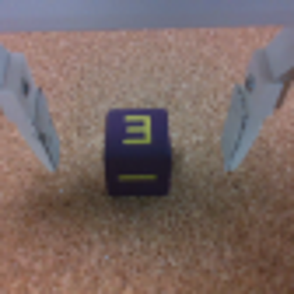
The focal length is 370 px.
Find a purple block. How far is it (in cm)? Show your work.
Pixel: (138, 148)
Endpoints: (138, 110), (138, 194)
Apparent size = 194 - 110 = 84 px
Actual size ~ 4.6 cm
Depth = focal length * actual size / apparent size = 370 * 4.6 / 84 = 20.3 cm
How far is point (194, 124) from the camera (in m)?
0.25
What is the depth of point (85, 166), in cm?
22.2
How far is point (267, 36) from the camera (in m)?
0.32
